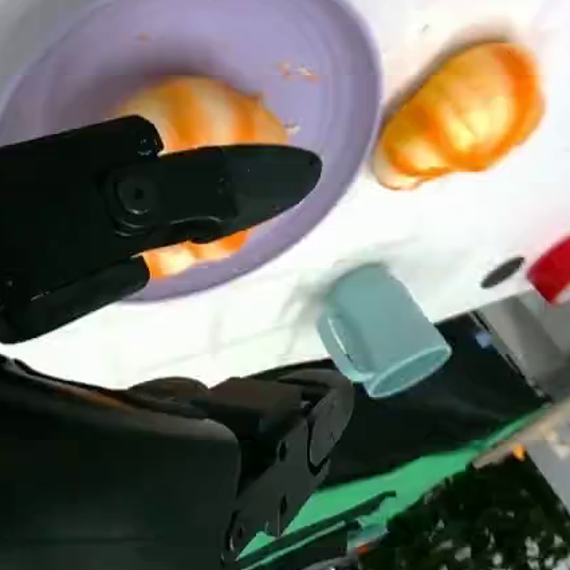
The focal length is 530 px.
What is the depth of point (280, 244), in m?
0.34
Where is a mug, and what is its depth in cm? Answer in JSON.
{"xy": [377, 334], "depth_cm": 43.8}
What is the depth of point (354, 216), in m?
0.39
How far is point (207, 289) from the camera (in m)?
0.34
